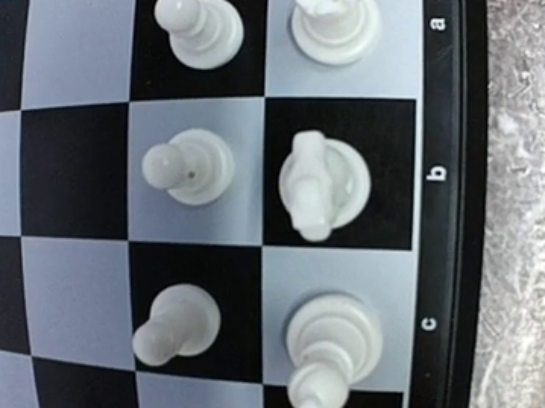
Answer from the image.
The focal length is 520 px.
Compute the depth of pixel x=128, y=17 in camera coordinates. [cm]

about 11.3 centimeters

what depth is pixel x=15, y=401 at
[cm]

about 12.7 centimeters

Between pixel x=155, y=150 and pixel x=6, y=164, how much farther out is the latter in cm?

about 2.9 centimeters

